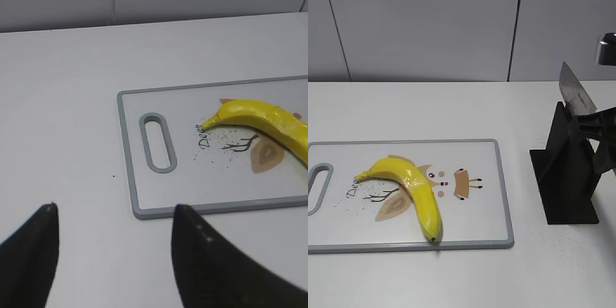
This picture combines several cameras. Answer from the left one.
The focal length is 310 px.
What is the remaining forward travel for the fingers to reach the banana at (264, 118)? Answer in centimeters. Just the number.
31.3
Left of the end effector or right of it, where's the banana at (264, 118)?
right
